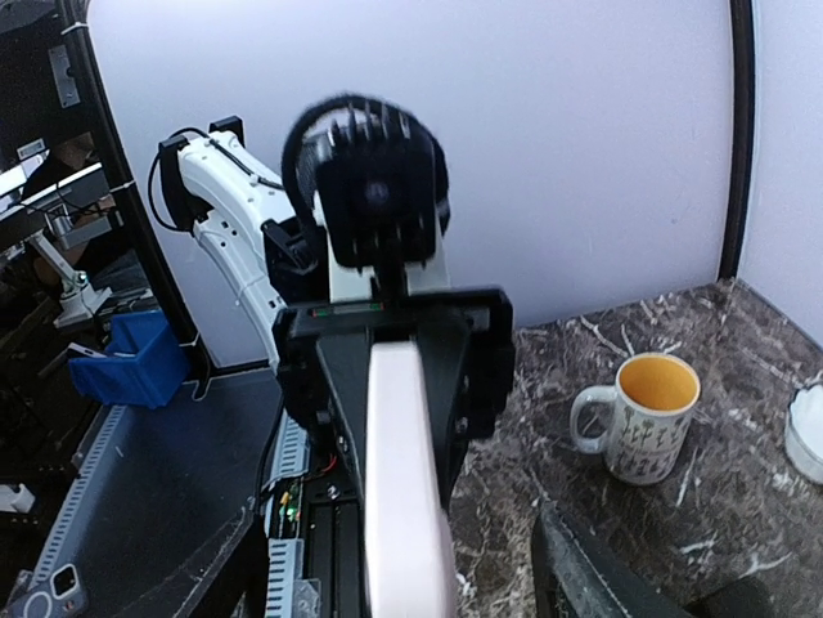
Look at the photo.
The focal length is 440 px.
State the lateral offset of the patterned white mug with respect to the gripper tips. I need it in mm.
220 mm to the right
Would the hand remain short of the patterned white mug following a 400 mm forward move along its axis?
no
